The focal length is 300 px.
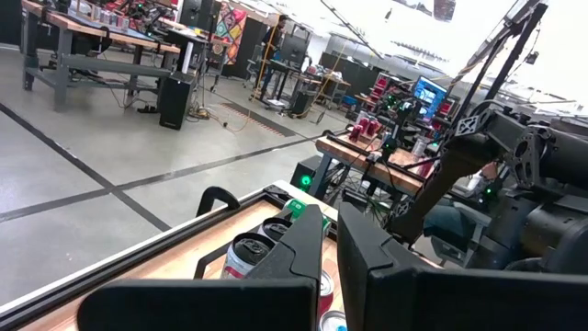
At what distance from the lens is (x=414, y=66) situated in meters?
4.972

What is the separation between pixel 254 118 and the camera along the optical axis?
5.126 m

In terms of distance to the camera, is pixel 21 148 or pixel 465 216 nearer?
pixel 465 216

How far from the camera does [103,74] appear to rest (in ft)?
11.872

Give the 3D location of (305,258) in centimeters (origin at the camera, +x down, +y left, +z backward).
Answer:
(2.1, -0.2, -7.0)

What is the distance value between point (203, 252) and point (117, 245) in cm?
139.1

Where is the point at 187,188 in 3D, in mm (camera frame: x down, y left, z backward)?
(169, 909, -2501)

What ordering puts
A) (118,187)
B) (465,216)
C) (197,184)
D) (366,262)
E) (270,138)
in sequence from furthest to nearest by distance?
(270,138), (197,184), (118,187), (465,216), (366,262)

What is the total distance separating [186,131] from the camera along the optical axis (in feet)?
11.917

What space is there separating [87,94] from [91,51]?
64.2 centimetres

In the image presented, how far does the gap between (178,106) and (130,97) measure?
2.296 ft

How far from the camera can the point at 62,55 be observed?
2.767 m

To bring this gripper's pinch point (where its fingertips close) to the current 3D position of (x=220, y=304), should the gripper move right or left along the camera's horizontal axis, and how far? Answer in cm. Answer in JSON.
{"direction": "left", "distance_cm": 1.9}

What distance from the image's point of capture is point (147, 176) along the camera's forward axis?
244.7cm

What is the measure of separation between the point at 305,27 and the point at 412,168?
14.024 feet

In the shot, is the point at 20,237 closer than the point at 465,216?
Yes

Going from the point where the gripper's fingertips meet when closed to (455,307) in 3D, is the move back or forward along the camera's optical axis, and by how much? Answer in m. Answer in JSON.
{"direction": "back", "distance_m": 0.063}

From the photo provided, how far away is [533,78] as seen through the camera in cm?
439.3

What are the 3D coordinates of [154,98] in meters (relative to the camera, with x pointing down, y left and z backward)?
(-0.927, 1.894, -3.973)

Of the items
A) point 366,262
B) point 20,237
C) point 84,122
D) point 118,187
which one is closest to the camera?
point 366,262

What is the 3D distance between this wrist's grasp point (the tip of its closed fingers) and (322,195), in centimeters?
230.0

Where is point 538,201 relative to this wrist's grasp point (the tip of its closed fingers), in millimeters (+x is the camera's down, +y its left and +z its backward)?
(14, -228, -179)

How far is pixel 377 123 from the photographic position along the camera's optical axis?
2.300 metres

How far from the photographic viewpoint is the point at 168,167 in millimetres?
2697

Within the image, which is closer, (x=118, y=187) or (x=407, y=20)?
(x=118, y=187)

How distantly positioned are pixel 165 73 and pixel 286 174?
1904mm

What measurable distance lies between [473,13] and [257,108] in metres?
3.827
